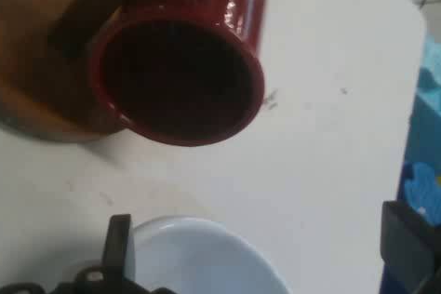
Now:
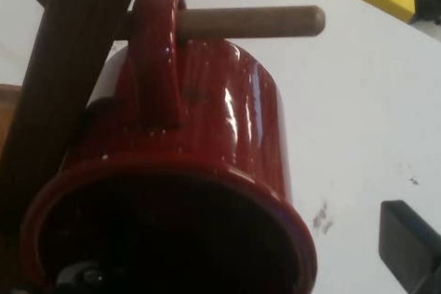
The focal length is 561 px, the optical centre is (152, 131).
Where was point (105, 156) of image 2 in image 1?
[161, 6]
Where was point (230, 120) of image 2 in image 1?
[235, 3]
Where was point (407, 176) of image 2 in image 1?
[340, 86]
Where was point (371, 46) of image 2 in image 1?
out of view
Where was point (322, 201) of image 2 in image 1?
[274, 88]
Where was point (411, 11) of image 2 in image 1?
out of view
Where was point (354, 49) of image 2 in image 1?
out of view
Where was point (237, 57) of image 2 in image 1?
out of view
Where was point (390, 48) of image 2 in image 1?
out of view
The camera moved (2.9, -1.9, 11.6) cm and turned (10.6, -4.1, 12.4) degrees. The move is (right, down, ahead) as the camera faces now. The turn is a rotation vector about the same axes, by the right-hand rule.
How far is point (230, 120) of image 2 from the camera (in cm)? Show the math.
Same point in image 1: (235, 3)
Lens distortion: small
Without the rotation = (235, 3) rotated by (-10.6, 4.1, -12.4) degrees = (255, 89)
Disparity in y = 89 - 120 = -31 px
Pixels from centre = 89 - 131 = -42 px
Depth = (focal length · move down - pixels from centre · move ahead) / disparity = (561 · (-1.9) - (-42) · 11.6) / (-31) = (-1065.9 - (-487.2)) / (-31) = -578.7 / (-31) = 18.7 cm
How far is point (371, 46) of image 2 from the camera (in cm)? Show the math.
Same point in image 1: out of view, so can't triangulate
Depth ≈ 52.4 cm
